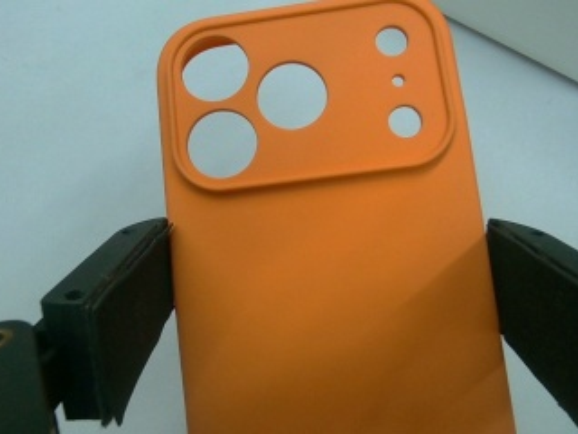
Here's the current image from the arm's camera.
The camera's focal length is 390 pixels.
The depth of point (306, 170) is 8 cm.
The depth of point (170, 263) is 9 cm.
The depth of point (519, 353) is 8 cm.
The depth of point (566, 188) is 21 cm.
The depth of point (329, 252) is 8 cm.
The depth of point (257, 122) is 9 cm.
